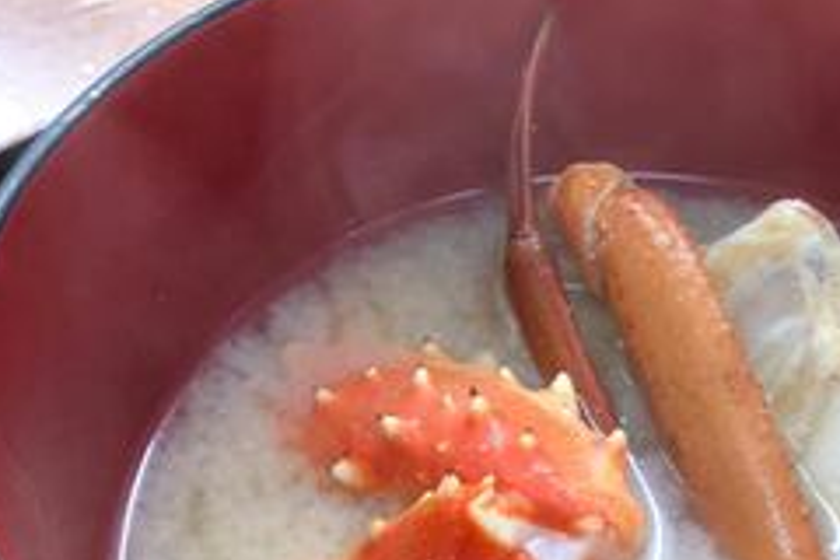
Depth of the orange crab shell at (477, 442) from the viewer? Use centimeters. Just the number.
25

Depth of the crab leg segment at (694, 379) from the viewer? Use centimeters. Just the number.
26

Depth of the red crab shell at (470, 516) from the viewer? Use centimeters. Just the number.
24

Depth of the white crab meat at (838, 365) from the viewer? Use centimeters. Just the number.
26

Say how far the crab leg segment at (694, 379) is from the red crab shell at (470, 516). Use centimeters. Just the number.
3

